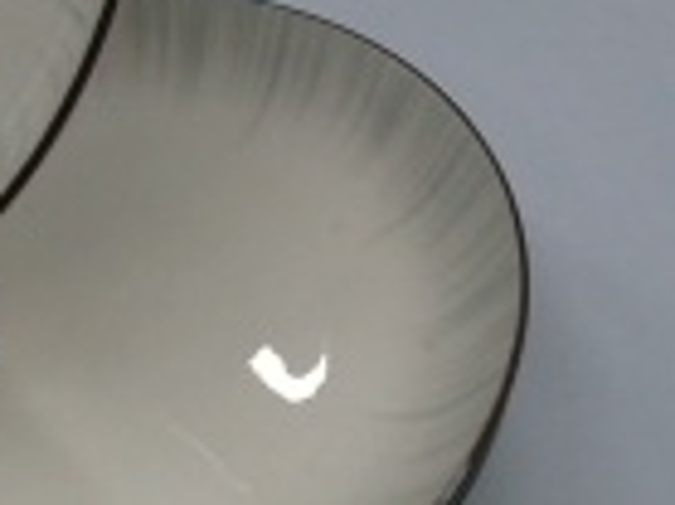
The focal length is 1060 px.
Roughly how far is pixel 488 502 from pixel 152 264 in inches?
3.56

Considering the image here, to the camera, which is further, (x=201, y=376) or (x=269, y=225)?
(x=269, y=225)

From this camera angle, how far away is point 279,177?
250 millimetres

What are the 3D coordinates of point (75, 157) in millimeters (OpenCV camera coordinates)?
(-64, -24, 264)

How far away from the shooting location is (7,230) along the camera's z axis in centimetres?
25.3

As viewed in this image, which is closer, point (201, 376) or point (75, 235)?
point (201, 376)

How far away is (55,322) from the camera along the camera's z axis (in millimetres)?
235

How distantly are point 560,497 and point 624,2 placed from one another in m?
0.179

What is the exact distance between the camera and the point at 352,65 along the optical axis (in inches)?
9.58

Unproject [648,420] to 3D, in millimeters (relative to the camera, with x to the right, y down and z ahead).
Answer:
(64, 34, 219)

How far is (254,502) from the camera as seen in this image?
204 millimetres

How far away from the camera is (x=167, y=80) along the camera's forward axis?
263 mm

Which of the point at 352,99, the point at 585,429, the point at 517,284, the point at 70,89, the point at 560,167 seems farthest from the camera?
the point at 560,167

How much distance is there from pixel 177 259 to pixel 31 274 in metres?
0.033

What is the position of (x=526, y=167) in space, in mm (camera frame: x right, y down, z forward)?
(50, -22, 273)

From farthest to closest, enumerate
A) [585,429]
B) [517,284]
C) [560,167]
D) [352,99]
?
[560,167] → [352,99] → [585,429] → [517,284]

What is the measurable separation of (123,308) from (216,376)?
29 mm

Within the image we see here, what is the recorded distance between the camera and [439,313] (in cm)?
21.2

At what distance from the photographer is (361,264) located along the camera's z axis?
231 mm

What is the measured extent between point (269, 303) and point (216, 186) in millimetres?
37

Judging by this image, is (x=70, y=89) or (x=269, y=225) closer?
(x=70, y=89)

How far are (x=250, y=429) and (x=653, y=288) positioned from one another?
98mm

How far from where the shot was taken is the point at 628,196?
264 mm
